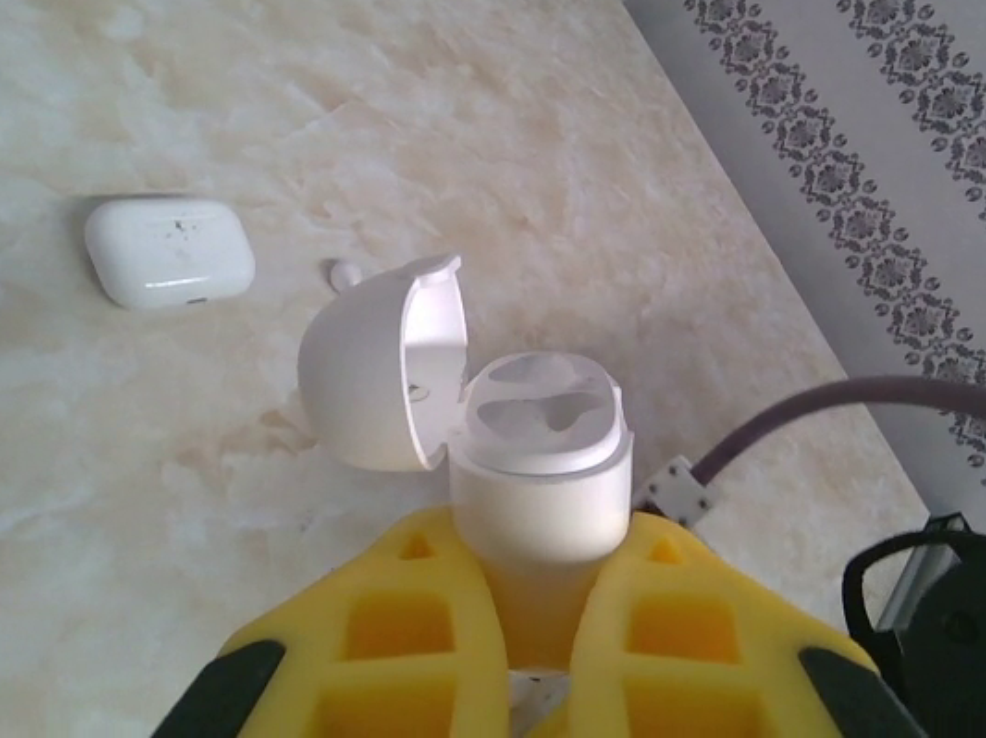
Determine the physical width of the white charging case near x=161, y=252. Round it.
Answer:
6 cm.
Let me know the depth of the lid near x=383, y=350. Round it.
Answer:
8 cm.
